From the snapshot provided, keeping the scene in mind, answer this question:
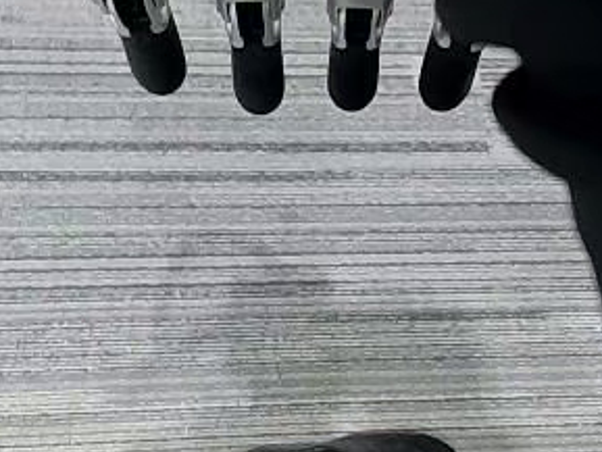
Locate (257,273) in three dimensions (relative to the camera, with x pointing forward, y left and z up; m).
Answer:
(0.527, 0.035, -0.039)

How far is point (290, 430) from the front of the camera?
0.49 metres

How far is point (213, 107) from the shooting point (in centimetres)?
57.0

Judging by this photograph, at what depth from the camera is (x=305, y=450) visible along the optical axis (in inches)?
19.25

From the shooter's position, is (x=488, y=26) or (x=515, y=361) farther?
(x=515, y=361)

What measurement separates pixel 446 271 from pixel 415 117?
5.63 inches

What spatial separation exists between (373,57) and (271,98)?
35 millimetres

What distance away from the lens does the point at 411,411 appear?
50.4 centimetres

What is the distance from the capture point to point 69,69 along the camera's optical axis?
570 mm

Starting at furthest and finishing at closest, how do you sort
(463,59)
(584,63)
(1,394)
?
1. (1,394)
2. (463,59)
3. (584,63)

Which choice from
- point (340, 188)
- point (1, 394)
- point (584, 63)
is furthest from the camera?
point (340, 188)

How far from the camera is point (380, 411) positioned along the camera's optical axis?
502mm

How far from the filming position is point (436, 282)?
53.6 centimetres

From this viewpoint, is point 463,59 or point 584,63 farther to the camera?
point 463,59

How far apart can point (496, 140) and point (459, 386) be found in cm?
22.0

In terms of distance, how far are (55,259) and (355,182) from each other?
0.25 meters

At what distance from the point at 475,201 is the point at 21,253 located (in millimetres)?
378

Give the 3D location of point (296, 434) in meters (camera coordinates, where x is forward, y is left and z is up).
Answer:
(0.493, 0.003, -0.158)

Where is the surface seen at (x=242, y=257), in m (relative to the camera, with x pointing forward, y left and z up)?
(0.531, 0.048, -0.026)

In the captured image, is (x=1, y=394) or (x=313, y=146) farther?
(x=313, y=146)

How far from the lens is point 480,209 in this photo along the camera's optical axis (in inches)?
22.01

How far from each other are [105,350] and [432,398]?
256 millimetres

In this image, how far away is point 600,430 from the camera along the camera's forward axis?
0.51 m
